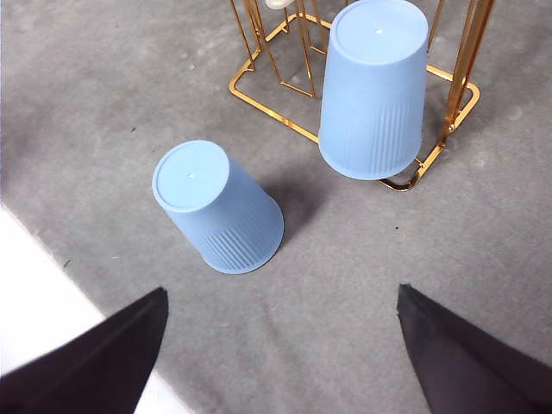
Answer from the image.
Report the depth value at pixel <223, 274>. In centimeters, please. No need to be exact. 34 centimeters
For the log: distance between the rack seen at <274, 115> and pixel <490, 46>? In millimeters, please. 220 millimeters
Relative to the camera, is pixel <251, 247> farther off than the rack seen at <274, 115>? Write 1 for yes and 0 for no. 0
